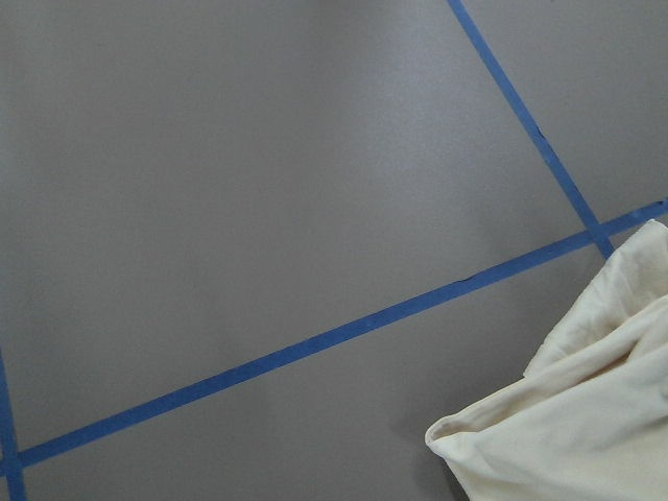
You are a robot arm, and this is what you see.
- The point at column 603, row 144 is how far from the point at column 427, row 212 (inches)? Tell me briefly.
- 5.5 inches or so.
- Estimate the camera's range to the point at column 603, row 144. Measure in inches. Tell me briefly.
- About 13.7 inches.
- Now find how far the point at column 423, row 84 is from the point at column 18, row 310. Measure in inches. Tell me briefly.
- Straight line: 12.8 inches.
